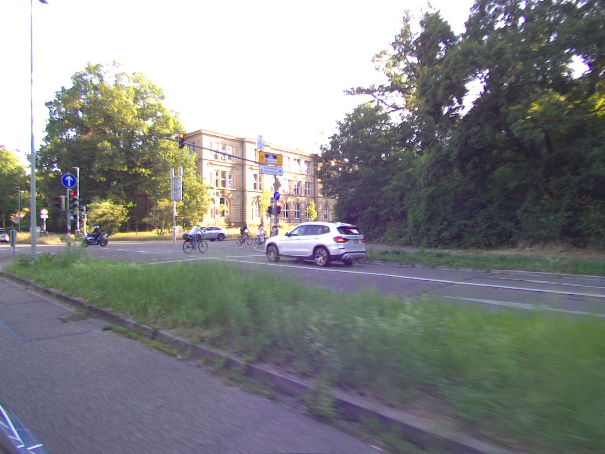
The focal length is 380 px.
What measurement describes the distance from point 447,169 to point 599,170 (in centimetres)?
564

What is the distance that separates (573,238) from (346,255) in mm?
10136

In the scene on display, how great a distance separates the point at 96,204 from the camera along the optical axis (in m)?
44.0

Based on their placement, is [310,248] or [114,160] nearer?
[310,248]

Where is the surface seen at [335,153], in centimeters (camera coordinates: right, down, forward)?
(239, -507, 2688)

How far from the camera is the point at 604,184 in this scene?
1571 centimetres

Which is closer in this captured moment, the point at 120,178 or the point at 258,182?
the point at 120,178

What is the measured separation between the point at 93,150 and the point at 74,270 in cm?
4924

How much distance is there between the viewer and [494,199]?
23596mm

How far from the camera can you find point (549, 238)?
16.4m

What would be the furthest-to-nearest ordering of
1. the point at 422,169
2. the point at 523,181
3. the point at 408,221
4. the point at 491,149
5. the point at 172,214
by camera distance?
the point at 172,214 → the point at 408,221 → the point at 422,169 → the point at 491,149 → the point at 523,181

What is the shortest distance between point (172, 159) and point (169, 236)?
40.2 ft

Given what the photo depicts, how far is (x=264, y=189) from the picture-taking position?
224 ft

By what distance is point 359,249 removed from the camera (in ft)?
46.8

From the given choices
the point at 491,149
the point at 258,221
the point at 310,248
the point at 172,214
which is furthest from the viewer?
the point at 258,221

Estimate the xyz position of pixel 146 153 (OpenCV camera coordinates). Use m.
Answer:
(-21.93, -10.13, 53.20)

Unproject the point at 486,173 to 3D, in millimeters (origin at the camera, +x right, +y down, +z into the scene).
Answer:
(9964, -2841, 20349)

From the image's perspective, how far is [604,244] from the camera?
1445 cm

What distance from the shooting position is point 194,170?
49543mm

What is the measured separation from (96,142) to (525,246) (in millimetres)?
54194

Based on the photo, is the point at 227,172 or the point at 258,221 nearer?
the point at 227,172

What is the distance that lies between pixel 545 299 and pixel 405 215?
17.4 metres

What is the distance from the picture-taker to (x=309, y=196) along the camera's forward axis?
79.8m
